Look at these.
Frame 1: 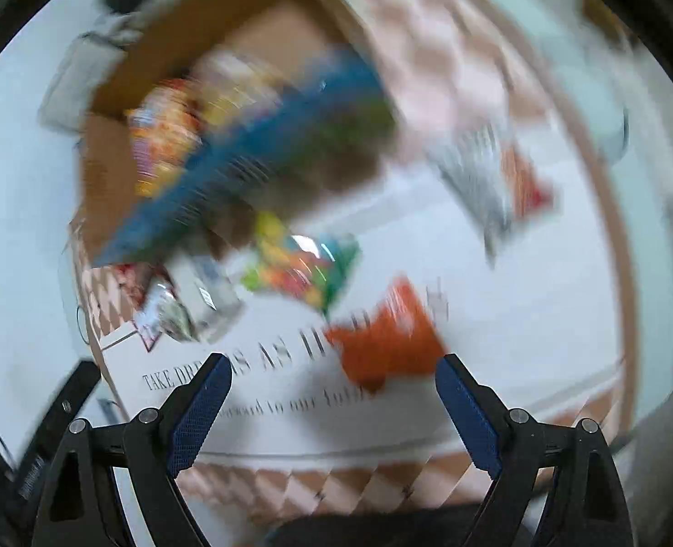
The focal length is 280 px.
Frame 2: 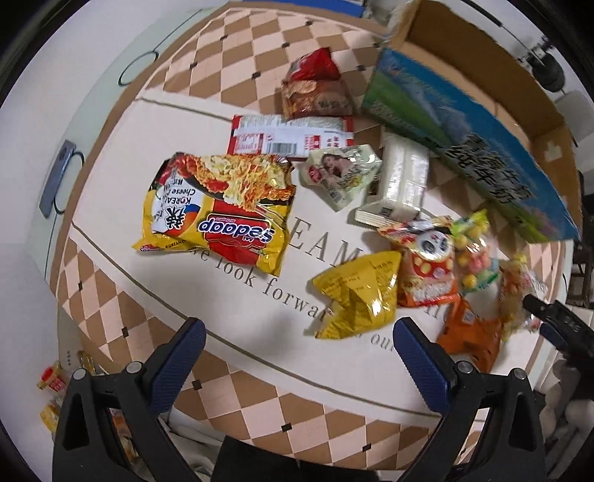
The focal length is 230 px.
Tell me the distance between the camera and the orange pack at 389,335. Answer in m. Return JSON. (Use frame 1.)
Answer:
{"result_m": 0.227}
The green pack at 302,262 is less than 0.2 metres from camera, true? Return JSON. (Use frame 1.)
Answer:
{"result": false}
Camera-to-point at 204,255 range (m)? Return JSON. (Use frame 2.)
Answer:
{"result_m": 0.237}
